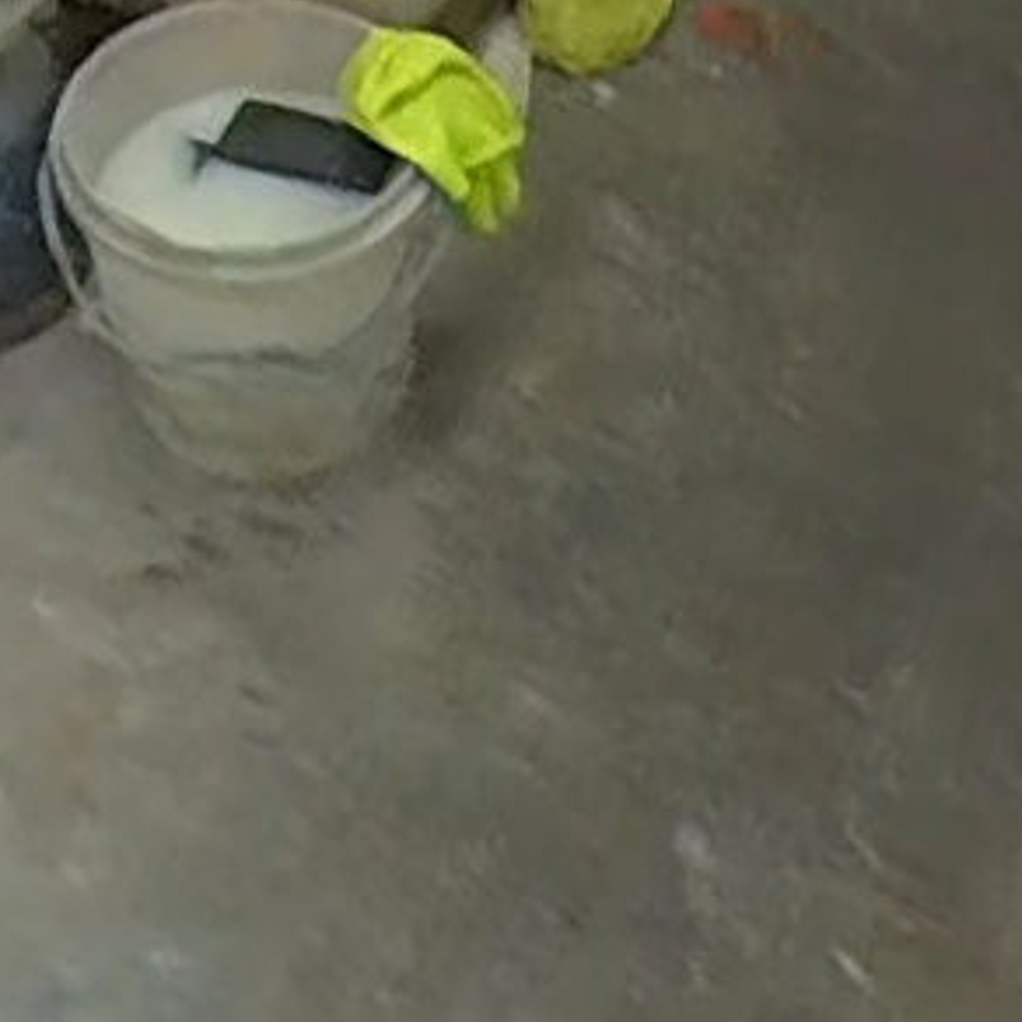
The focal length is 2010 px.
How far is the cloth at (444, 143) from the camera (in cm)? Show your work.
Endpoints: (353, 51), (520, 200)
Actual size ≈ 17.5 cm
Size in the image = √((520 − 353)² + (200 − 51)²) = 224 px
Depth = focal length × actual size / size in the image = 2010 × 17.5 / 224 = 157.0 cm
